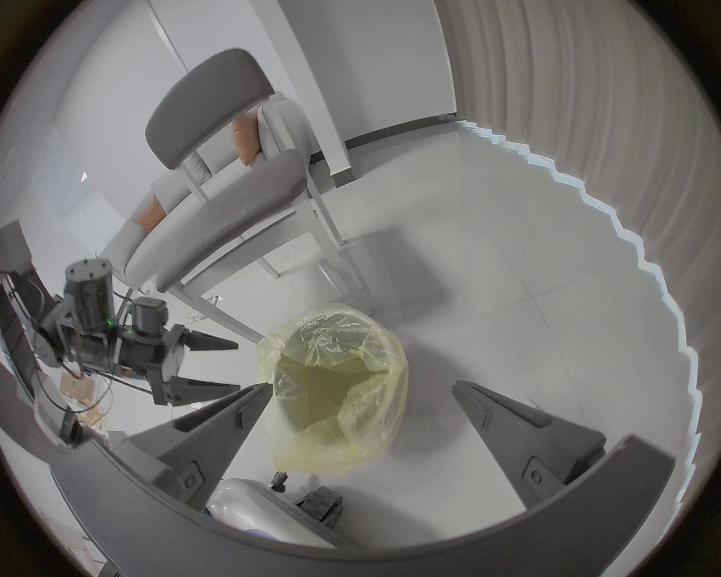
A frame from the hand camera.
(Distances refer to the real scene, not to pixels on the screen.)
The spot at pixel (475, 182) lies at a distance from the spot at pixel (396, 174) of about 455 millimetres.
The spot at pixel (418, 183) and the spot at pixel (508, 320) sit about 799 millimetres from each other.
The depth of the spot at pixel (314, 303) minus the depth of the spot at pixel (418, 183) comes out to -222 millimetres.
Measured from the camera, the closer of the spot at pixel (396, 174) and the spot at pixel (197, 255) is the spot at pixel (197, 255).
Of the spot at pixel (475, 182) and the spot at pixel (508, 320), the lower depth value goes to the spot at pixel (508, 320).
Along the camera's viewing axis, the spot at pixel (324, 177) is 1338 millimetres out.
